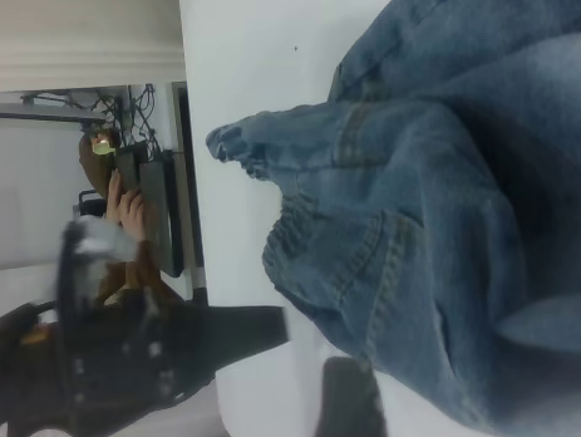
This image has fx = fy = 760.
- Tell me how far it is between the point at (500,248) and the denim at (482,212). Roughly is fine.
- around 12 mm
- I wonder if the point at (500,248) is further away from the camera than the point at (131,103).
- no
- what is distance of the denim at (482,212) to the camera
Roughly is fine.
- around 241 mm
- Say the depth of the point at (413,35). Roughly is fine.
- around 347 mm
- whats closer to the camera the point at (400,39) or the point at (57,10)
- the point at (400,39)
